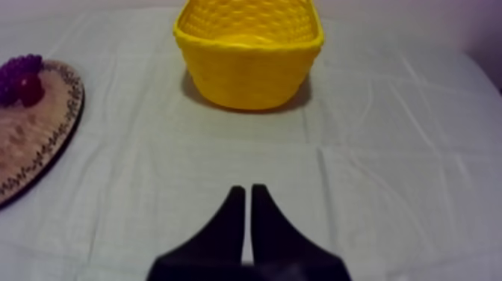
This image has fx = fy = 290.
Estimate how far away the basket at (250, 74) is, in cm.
33.3
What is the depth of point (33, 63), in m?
0.354
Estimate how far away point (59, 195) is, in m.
0.259
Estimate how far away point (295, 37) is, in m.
0.442
